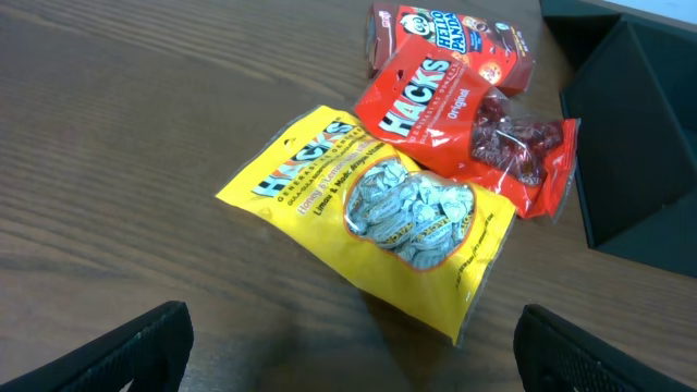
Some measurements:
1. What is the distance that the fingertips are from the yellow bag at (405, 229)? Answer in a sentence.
The separation between the fingertips and the yellow bag measures 9.9cm.
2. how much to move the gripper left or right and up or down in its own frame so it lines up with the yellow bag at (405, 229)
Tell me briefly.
Go 3.0cm right and 2.6cm down.
